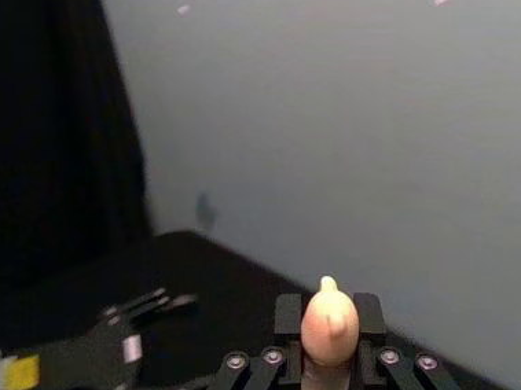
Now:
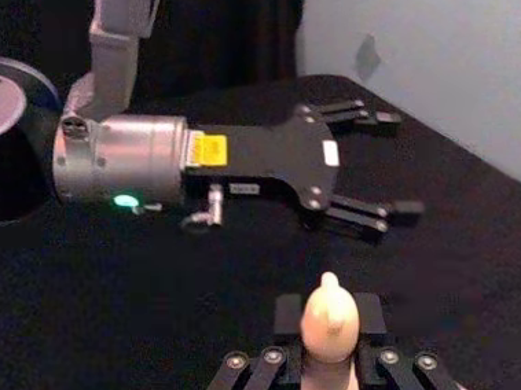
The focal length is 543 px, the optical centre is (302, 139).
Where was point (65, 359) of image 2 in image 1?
out of view
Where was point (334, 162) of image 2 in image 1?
[136, 356]
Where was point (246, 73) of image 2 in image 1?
[101, 243]
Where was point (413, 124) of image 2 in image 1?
[251, 268]
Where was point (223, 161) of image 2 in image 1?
[34, 382]
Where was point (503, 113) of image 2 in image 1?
[315, 248]
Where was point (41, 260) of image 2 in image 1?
out of view
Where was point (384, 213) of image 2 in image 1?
out of view
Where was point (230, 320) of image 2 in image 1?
out of view
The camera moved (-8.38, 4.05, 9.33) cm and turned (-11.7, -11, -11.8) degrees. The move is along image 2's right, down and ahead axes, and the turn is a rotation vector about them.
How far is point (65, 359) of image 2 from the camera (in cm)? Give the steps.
Same point in image 1: out of view, so can't triangulate
Depth by eye: about 35.4 cm
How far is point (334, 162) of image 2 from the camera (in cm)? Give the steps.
Same point in image 1: (136, 356)
Lens distortion: small
Corrected for the turn = (136, 356) rotated by (11.7, 11, 11.8) degrees = (224, 206)
Parallax in x = 224 - 334 = -110 px
Pixels from centre = 224 - 302 = -78 px
Depth = (focal length * move right - pixels from centre * move ahead) / parallax = (543 * (-8.38) - (-78) * 9.33) / (-110) = (-4550.34 - (-727.74)) / (-110) = -3822.6 / (-110) = 34.8 cm
